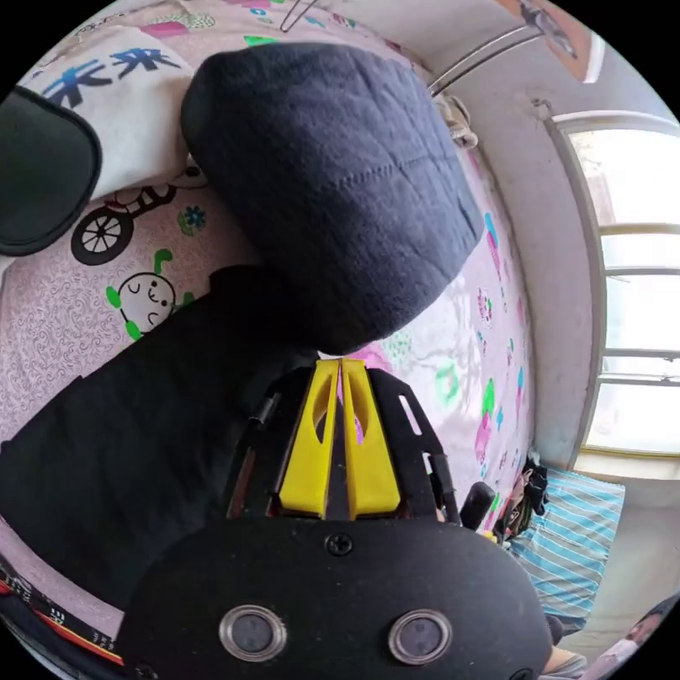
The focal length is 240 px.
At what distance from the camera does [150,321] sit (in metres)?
0.143

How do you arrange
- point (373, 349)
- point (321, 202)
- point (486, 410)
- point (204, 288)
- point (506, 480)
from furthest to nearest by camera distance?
point (506, 480) → point (486, 410) → point (373, 349) → point (204, 288) → point (321, 202)

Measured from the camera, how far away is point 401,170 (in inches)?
5.65

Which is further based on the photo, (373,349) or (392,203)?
(373,349)

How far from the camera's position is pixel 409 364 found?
32.2 centimetres

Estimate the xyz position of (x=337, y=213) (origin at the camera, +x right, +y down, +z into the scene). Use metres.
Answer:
(-0.001, -0.075, 0.130)

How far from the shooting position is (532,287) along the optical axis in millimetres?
1083

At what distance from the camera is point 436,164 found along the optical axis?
0.171 meters

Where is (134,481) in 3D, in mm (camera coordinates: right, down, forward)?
(-153, 100, 112)

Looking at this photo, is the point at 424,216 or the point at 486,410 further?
the point at 486,410

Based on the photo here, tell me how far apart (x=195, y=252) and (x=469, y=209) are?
10.50 inches

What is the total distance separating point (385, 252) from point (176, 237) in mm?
160

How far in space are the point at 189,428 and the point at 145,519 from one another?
9.0 cm

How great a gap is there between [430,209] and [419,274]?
0.057 metres

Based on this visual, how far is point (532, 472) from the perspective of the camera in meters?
1.137

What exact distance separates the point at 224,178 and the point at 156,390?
0.507ft

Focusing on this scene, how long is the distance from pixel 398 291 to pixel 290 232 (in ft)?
0.258

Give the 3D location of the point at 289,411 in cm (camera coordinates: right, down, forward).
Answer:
(-2.0, 2.8, 8.9)

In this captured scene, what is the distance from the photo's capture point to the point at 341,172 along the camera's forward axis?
4.84 inches

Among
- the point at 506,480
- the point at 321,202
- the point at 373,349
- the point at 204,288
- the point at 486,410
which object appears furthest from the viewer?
the point at 506,480

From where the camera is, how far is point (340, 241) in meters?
0.137

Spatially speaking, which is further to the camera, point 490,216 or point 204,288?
point 490,216

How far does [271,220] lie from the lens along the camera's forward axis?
0.448 feet
